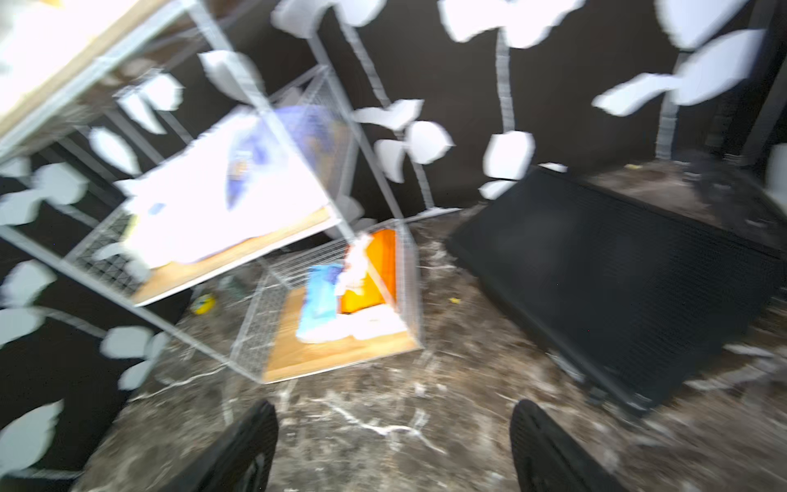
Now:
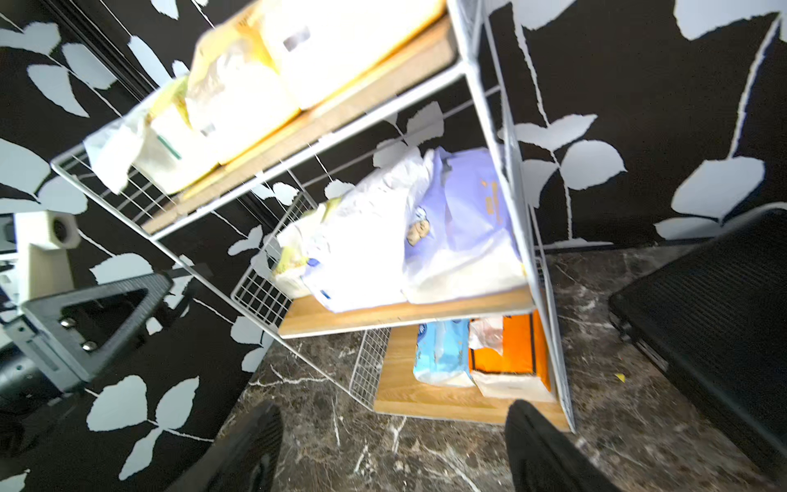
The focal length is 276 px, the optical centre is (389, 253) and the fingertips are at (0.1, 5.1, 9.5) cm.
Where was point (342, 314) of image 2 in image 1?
[196, 263]
